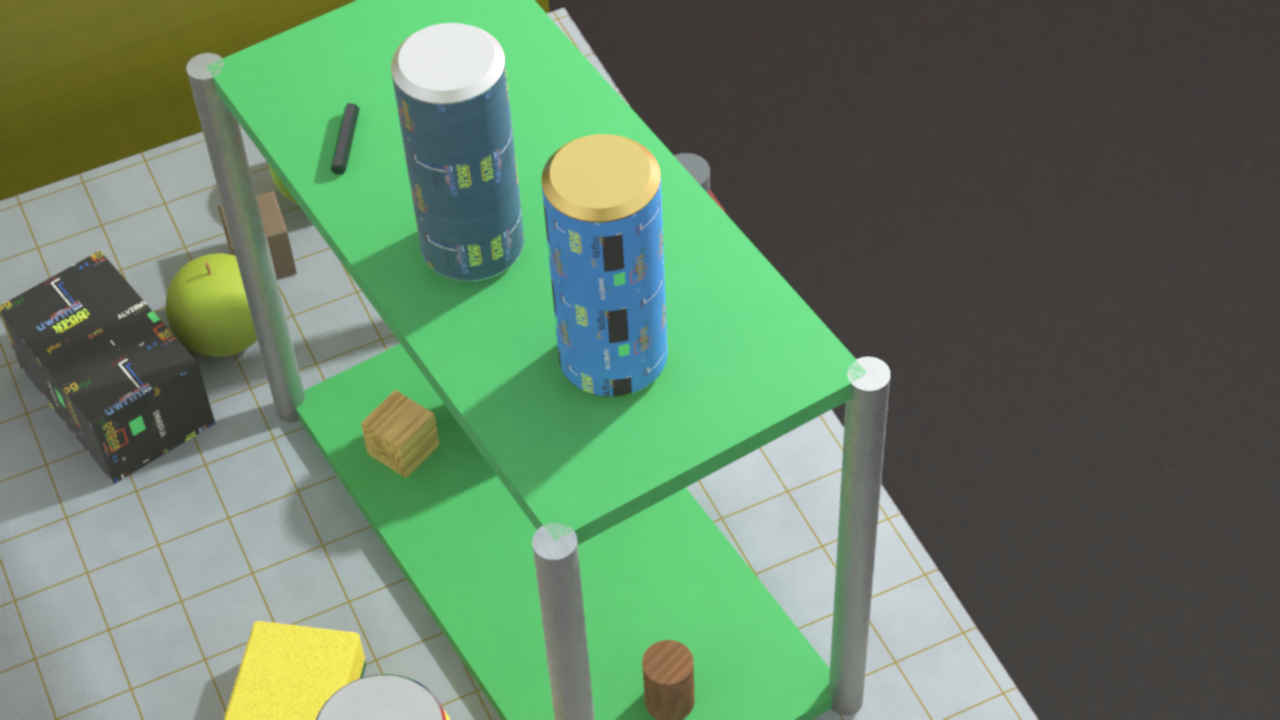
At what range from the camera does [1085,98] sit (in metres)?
2.76

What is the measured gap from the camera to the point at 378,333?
1.53 m

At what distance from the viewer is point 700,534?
1408 millimetres

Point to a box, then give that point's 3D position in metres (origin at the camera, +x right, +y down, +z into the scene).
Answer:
(107, 366), at (-0.337, 0.004, 1.441)

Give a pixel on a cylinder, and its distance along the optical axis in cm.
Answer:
(668, 680), 129.4 cm

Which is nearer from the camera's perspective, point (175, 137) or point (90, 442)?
point (90, 442)

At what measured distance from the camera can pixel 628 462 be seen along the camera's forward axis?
1075 mm

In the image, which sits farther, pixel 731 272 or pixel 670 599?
pixel 670 599

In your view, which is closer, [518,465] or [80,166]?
[518,465]

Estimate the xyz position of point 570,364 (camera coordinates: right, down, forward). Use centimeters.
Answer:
(-3.3, 0.2, 108.8)

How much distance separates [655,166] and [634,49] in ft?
6.07

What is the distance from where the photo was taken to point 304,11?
1.70m

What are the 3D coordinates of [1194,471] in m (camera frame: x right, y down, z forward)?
(0.587, 0.118, 2.408)

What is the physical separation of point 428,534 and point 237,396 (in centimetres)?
18.3

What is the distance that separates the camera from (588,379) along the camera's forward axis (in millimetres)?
1087

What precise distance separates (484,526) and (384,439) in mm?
83

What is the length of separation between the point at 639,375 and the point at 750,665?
12.63 inches

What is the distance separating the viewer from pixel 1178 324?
253.3cm

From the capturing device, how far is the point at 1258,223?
8.604 feet
